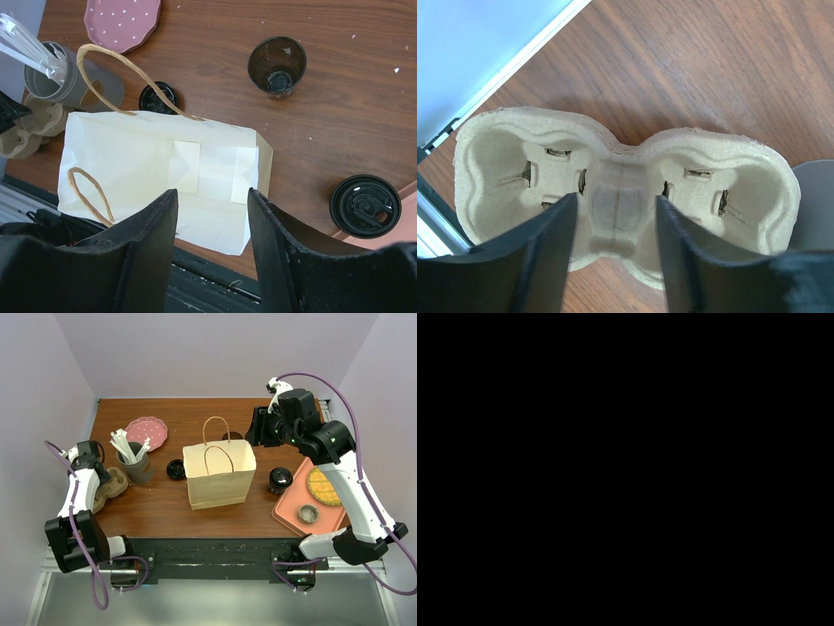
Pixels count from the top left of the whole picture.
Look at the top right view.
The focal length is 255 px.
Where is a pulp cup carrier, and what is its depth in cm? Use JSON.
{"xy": [619, 163], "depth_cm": 13.5}
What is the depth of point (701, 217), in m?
0.179
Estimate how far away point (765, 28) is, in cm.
19.1
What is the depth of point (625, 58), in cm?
20.6
